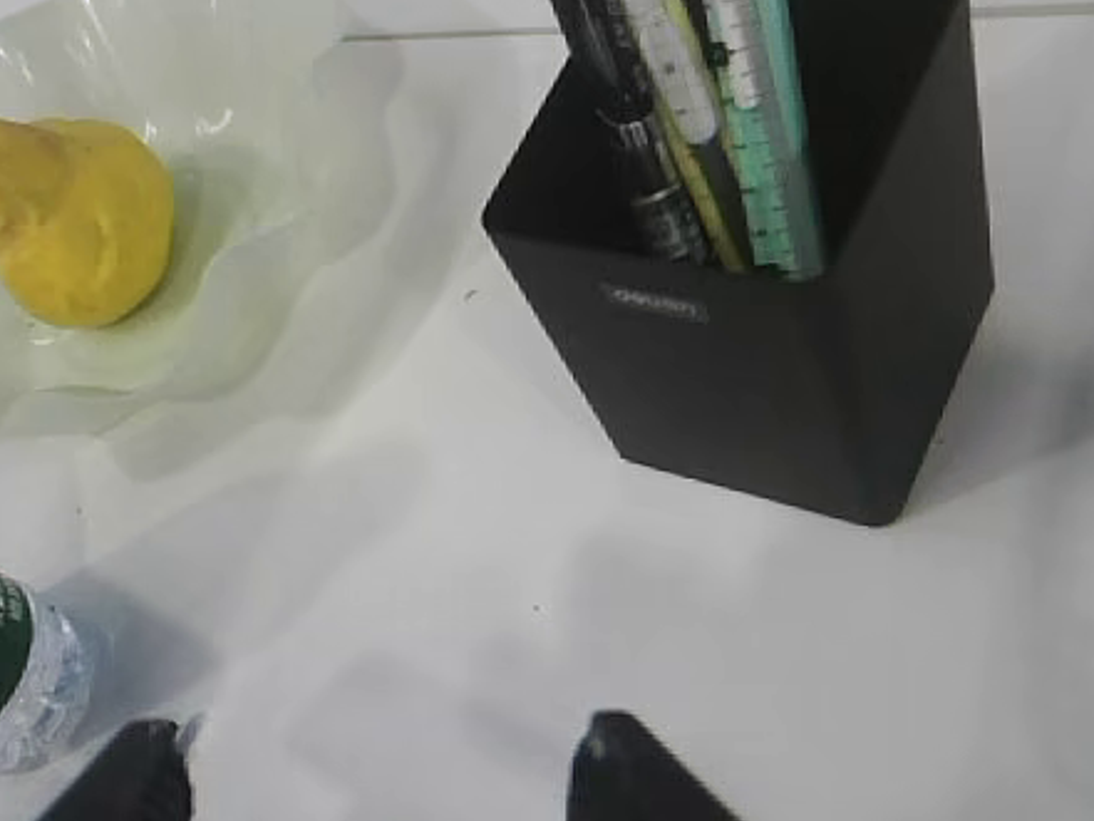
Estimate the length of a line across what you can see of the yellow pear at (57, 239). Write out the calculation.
Physical span ≈ 7.0 cm
Opposite edges: (57, 120), (57, 323)
Span in pixels = 323 - 120 = 203 px
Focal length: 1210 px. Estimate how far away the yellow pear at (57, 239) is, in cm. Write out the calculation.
Depth = focal length × physical span / span in pixels = 1210 × 7.0 / 203 = 41.7 cm
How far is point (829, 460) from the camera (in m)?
0.265
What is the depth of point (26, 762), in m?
0.373
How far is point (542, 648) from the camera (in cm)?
31.6
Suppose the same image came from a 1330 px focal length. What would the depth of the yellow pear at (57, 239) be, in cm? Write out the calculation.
Depth = focal length × physical span / span in pixels = 1330 × 7.0 / 203 = 45.9 cm
